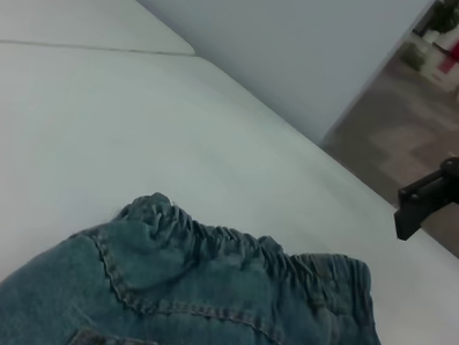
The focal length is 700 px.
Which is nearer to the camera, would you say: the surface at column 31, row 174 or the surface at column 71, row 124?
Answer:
surface at column 31, row 174
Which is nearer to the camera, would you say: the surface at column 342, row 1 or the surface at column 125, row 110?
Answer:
surface at column 125, row 110
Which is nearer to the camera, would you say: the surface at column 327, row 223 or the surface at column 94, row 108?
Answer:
surface at column 94, row 108
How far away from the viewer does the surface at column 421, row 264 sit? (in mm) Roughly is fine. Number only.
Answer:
755
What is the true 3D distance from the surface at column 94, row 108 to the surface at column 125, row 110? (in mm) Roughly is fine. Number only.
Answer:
43
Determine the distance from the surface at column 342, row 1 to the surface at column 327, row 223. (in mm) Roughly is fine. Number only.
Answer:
338
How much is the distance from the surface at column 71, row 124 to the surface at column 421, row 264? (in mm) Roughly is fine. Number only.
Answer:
403
